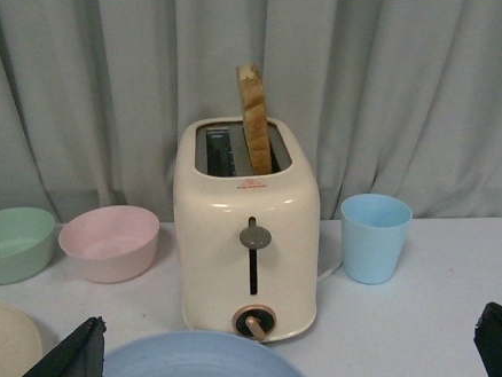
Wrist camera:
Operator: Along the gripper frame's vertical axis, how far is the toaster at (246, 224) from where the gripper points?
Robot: Down: 11.6 cm
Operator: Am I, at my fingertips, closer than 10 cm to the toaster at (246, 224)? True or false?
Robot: False
